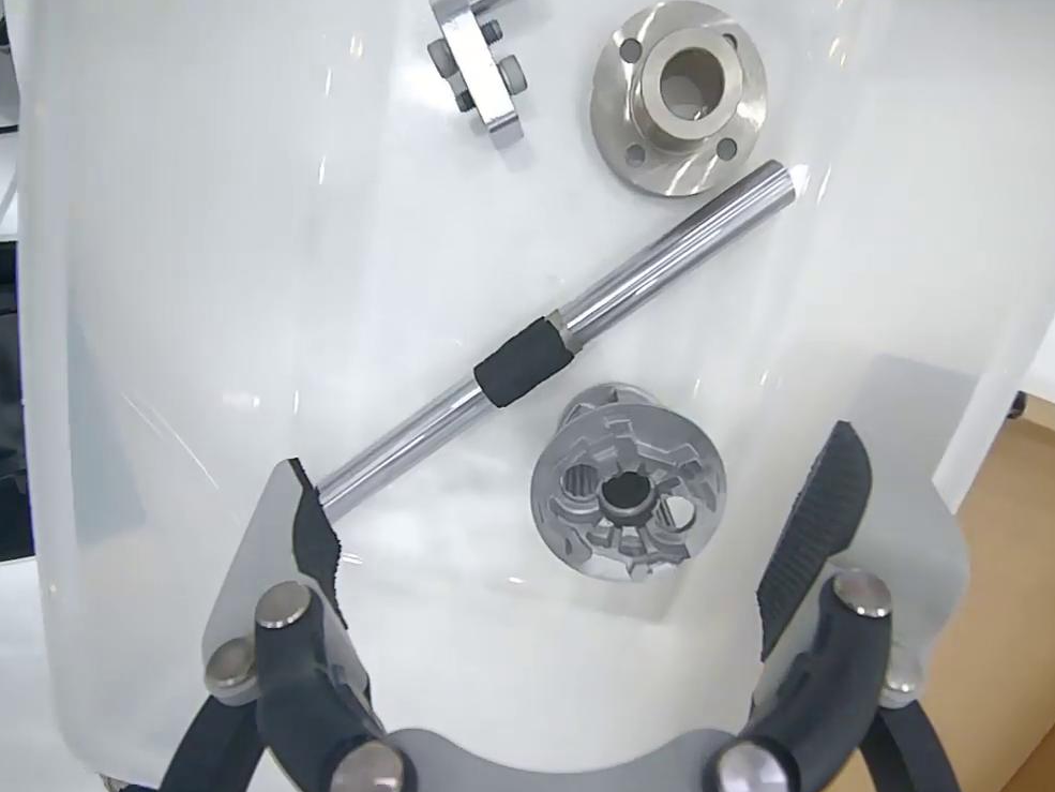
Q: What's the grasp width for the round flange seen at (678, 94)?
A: 5.9 cm
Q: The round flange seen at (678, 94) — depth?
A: 16.6 cm
